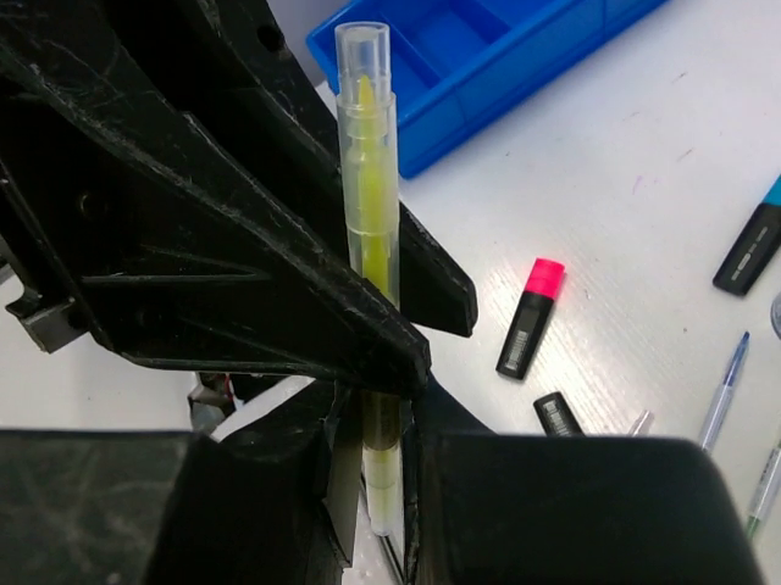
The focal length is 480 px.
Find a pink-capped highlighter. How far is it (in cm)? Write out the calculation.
Location: (535, 305)
Endpoints: (510, 375), (551, 261)
Size in pixels = sqrt((551 - 510)^2 + (375 - 261)^2) = 121 px
True size ≈ 10.3 cm
Distance from the camera = focal length * true size / size in pixels = 480 * 10.3 / 121 = 40.9 cm
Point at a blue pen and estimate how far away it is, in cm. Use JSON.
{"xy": [723, 399], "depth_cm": 33.3}
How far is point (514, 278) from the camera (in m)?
0.429
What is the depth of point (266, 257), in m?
0.089
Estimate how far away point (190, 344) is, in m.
0.116
